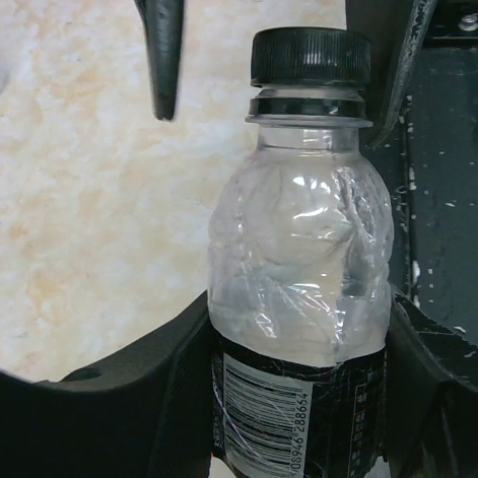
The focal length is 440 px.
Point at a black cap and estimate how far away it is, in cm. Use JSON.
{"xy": [305, 56], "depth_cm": 9.7}
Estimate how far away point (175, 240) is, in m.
0.269
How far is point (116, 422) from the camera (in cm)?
5.3
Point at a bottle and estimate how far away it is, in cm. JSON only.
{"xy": [299, 226], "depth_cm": 10.0}
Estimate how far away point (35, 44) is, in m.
0.367
